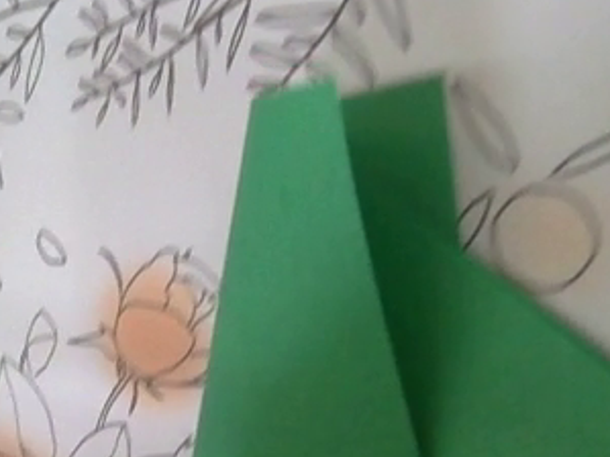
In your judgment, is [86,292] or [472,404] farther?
[86,292]

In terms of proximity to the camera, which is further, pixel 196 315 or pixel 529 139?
pixel 196 315

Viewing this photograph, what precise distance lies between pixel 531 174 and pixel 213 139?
0.04 m

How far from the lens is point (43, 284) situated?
0.11 metres

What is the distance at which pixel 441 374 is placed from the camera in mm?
76

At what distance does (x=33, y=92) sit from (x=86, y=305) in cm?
2.9

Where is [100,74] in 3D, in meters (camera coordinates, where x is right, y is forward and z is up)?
(-0.025, 0.100, 0.019)

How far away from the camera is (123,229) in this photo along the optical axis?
0.10m

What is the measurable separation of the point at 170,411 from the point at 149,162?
0.102ft

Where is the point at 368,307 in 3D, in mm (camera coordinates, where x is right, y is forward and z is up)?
(6, 77, -8)

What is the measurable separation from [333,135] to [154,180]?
2.8cm

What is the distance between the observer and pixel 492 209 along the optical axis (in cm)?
7.6

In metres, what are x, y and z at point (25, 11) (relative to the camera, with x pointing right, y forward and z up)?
(-0.037, 0.106, 0.029)

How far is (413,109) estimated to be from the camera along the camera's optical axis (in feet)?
0.26

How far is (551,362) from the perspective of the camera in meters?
0.07

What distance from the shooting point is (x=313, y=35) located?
8.4cm

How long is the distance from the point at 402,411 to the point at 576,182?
0.084ft

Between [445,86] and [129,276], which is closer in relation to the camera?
[445,86]

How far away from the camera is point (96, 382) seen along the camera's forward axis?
0.345 ft

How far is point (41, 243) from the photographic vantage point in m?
0.11
